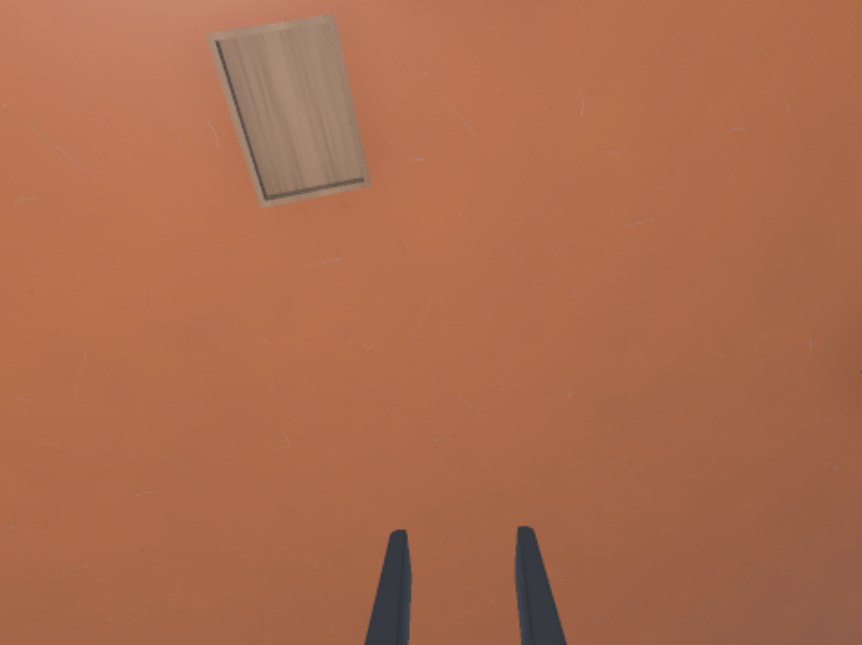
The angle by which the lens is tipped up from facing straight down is 30 degrees.
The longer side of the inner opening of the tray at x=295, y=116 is 6.1cm.
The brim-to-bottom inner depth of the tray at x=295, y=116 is 0.8cm.
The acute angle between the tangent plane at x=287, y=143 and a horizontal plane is 0 degrees.
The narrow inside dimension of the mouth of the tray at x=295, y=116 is 4.1cm.
